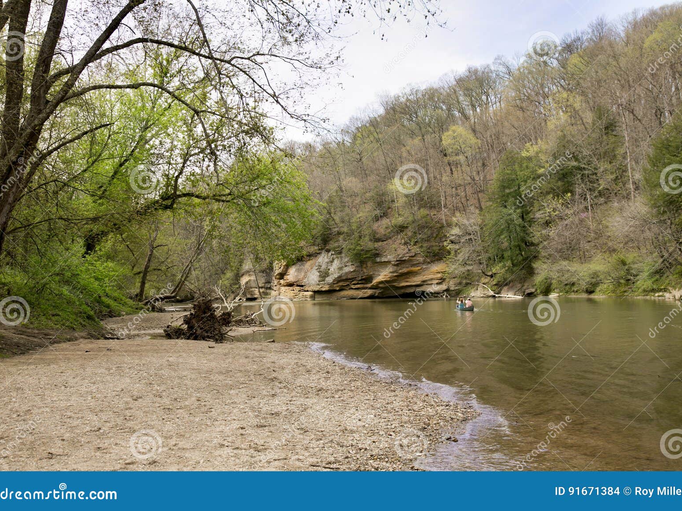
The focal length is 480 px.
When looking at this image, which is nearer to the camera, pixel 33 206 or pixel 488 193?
pixel 33 206

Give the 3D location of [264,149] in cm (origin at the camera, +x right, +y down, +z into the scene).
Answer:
(-178, -247, 1129)

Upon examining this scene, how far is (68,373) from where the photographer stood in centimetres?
870

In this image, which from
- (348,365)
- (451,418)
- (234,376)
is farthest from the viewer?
(348,365)

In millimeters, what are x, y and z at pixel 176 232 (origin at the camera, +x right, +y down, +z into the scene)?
(-12306, -1751, 36173)

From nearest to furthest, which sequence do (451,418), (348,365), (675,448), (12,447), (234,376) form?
(12,447), (675,448), (451,418), (234,376), (348,365)

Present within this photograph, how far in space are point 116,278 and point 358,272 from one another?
36.1 metres

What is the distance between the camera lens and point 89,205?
727 inches

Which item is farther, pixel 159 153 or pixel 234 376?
pixel 159 153

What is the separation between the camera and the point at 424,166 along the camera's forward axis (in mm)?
65276

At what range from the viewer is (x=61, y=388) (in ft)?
24.4

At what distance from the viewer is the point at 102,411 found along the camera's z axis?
247 inches

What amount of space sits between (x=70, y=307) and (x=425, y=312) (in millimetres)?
20928

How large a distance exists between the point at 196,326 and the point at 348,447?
531 inches

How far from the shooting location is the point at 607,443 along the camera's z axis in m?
6.47

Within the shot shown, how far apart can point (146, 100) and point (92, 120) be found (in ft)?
34.3

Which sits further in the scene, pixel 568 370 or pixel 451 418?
pixel 568 370

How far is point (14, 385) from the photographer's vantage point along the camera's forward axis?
294 inches

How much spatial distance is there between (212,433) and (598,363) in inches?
391

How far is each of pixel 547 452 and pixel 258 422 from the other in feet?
12.3

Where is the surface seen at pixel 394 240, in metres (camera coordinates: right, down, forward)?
(6.70, -1.84, 60.91)

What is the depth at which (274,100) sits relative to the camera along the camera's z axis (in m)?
10.5

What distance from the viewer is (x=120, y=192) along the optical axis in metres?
16.0
